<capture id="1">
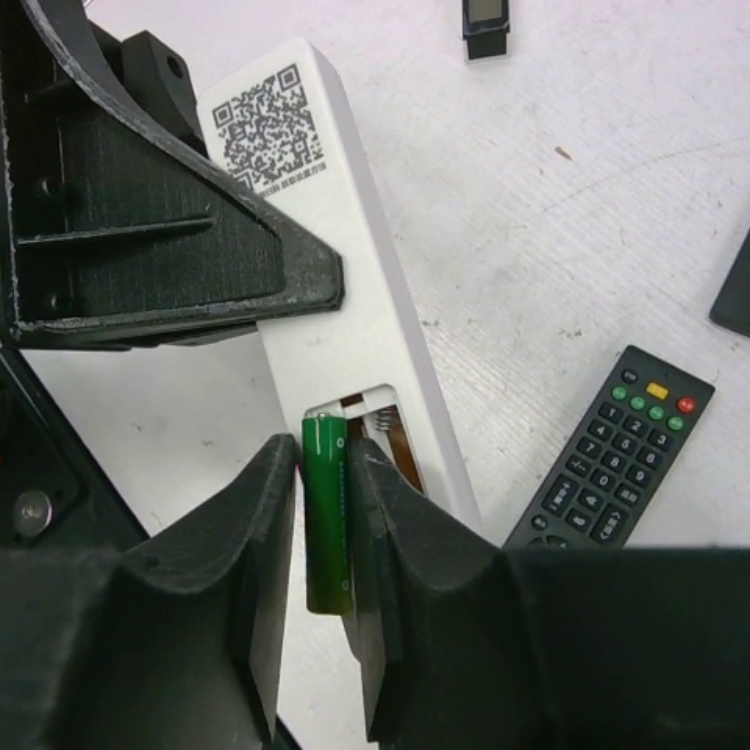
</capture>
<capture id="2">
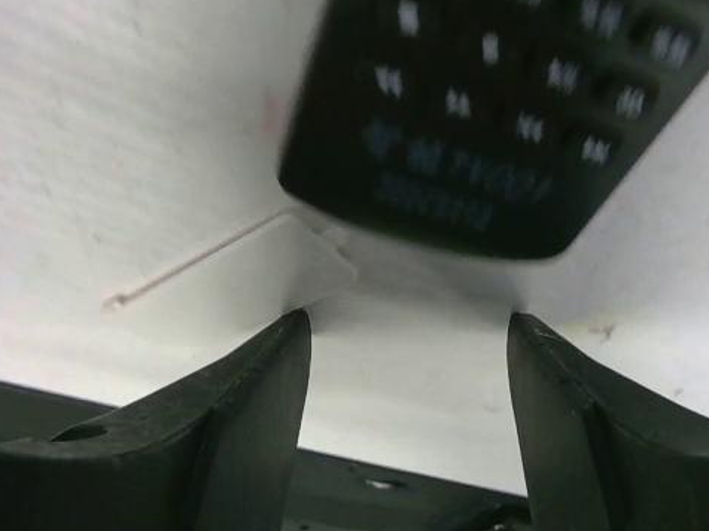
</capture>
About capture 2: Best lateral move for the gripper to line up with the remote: right.
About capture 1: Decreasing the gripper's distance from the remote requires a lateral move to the right.
